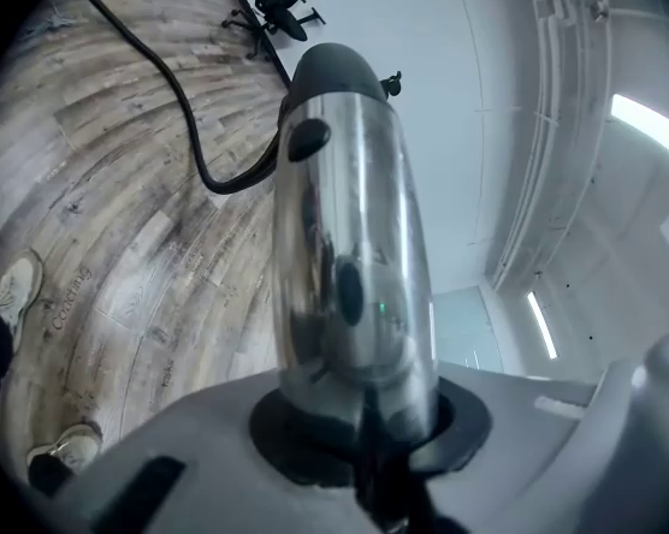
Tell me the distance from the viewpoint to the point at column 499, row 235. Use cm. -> 270.4 centimetres
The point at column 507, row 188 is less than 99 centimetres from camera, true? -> no
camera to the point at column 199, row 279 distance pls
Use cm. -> 68.9 centimetres
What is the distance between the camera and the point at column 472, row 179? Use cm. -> 202.7 centimetres
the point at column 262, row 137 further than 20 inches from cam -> yes
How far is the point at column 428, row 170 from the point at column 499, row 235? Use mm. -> 2198 millimetres
